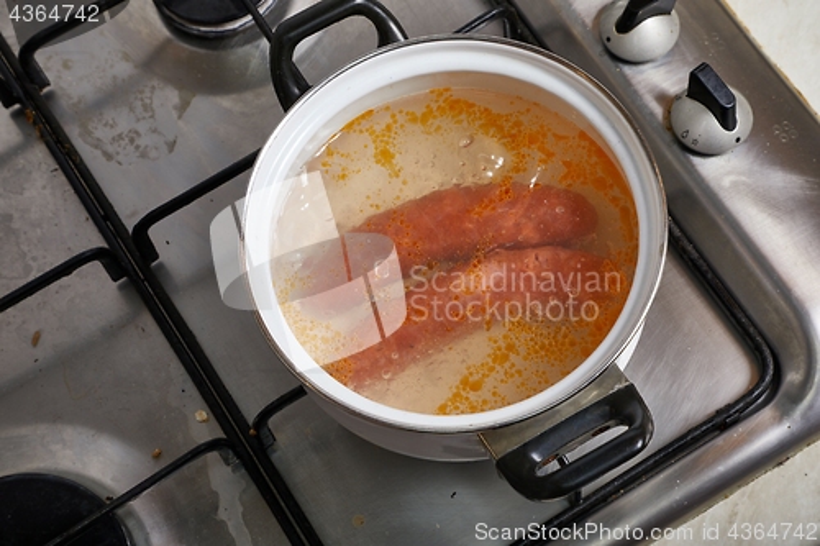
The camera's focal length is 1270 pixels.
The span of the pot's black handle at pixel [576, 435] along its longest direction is 7.2cm.
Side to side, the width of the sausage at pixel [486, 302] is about 3.2cm.
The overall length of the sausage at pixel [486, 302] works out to 14.9cm.
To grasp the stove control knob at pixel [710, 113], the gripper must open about 4.3cm.
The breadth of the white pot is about 21.0cm.
